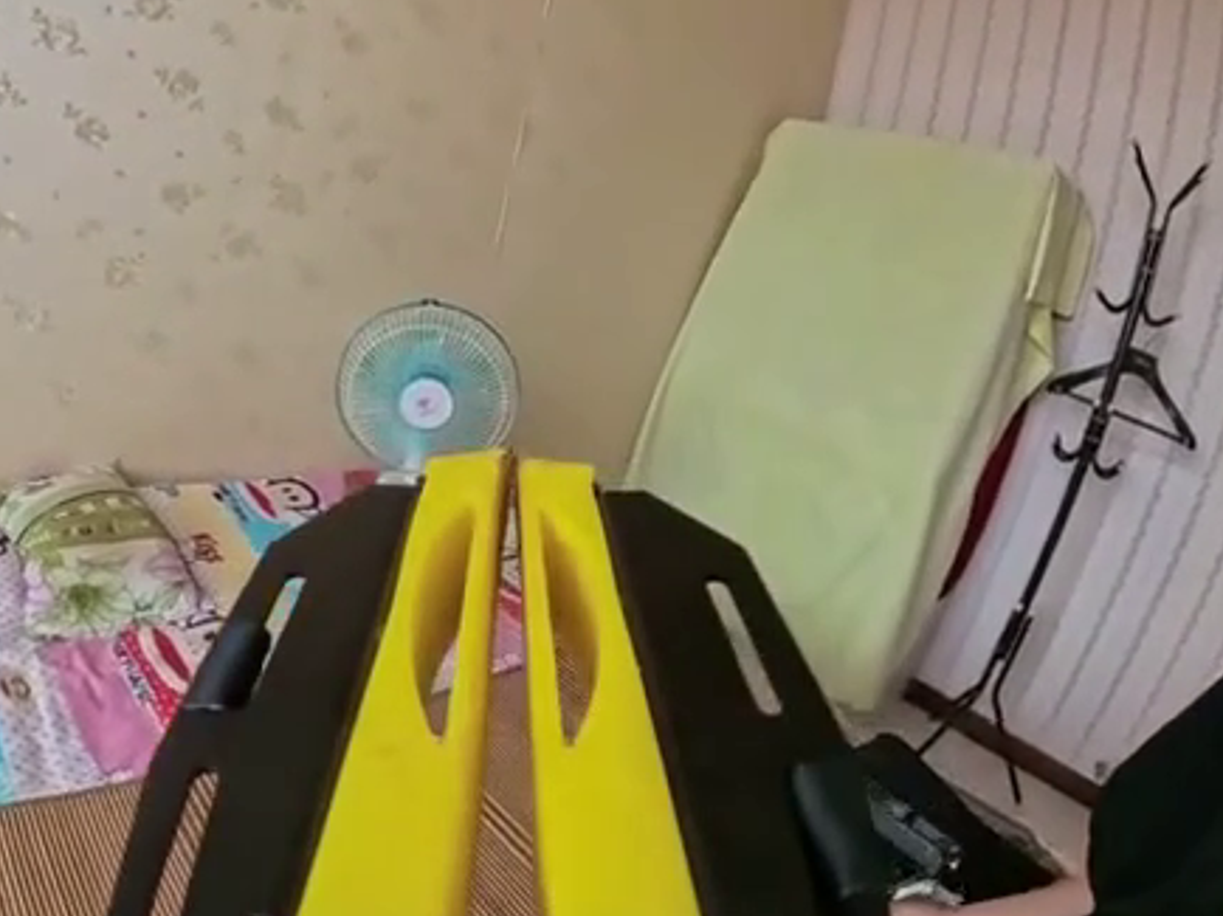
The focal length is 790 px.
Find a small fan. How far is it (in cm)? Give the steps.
Position in the image: (421, 381)
Edges: (343, 411), (508, 356)
Apparent span = sqrt((508 - 343)^2 + (411 - 356)^2) = 174 px
Physical span: about 41.3 cm
Depth = focal length * physical span / apparent span = 790 * 41.3 / 174 = 187.5 cm
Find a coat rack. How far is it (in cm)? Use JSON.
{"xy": [1125, 362], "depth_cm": 208.4}
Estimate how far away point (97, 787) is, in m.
0.952
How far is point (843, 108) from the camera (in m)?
2.851
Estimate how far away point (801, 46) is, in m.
2.717
